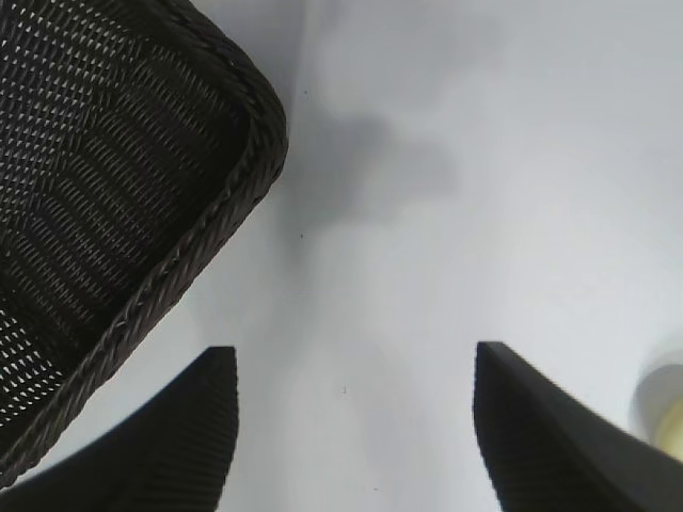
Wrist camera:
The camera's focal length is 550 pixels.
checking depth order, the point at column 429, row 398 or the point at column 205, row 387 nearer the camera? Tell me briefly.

The point at column 205, row 387 is closer.

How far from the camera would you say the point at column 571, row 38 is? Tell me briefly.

It's 288 mm away.

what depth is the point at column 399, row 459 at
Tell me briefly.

Approximately 305 mm.

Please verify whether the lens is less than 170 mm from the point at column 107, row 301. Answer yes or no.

no

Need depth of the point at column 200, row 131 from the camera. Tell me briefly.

It's about 323 mm away.

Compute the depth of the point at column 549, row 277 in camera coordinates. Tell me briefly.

Depth: 288 mm.

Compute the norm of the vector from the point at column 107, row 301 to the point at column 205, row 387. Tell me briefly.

It's about 289 mm.

